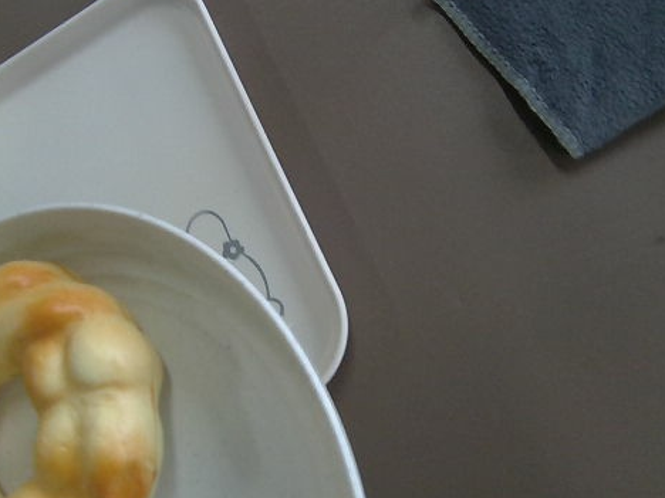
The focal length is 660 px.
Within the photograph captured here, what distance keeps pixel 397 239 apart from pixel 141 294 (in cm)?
12.2

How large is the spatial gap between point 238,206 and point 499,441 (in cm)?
15.0

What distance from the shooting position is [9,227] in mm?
197

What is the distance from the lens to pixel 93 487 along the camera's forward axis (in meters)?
0.171

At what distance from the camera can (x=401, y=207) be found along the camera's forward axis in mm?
284

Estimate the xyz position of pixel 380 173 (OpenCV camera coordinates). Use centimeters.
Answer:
(2.1, -3.3, 28.8)

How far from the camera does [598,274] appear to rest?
0.860ft

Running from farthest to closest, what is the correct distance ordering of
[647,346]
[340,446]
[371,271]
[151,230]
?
[371,271]
[647,346]
[151,230]
[340,446]

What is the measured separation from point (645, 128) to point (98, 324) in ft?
0.709

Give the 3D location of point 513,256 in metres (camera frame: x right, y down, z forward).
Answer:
(0.074, 0.003, 0.271)

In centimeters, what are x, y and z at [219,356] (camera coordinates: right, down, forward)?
(-3.3, 3.1, 19.1)

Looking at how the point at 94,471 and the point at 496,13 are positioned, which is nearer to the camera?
the point at 94,471

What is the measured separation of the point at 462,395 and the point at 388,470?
0.044 m

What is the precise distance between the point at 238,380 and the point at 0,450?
0.253 ft

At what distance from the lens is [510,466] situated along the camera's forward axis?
0.266 m

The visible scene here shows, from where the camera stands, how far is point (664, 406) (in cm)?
25.3

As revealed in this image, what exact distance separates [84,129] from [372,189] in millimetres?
153

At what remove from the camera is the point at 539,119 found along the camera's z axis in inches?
10.72

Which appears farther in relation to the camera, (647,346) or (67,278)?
(647,346)

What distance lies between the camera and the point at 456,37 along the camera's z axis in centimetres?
28.4

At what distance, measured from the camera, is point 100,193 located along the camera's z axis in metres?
0.323

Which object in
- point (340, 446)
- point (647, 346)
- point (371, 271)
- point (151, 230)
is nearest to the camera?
point (340, 446)
